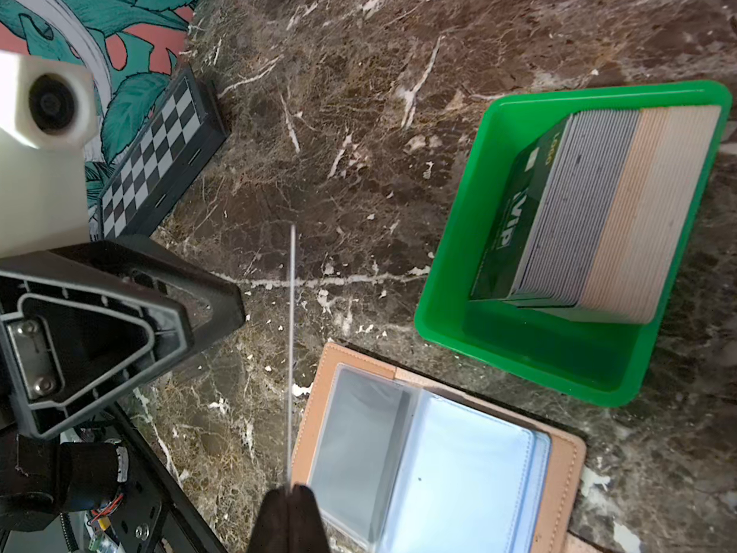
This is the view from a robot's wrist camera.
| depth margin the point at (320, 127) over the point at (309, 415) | 87 millimetres |
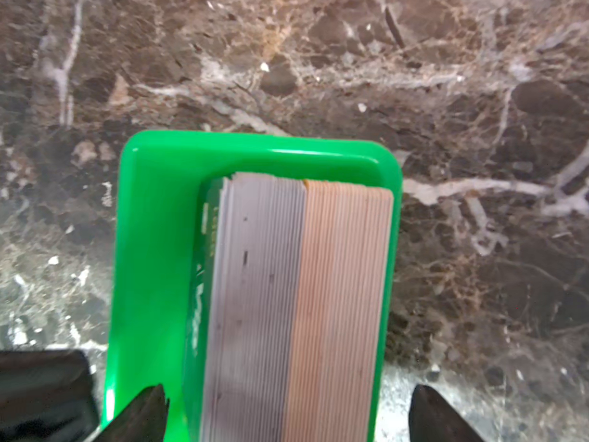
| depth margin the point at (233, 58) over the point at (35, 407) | 72 millimetres |
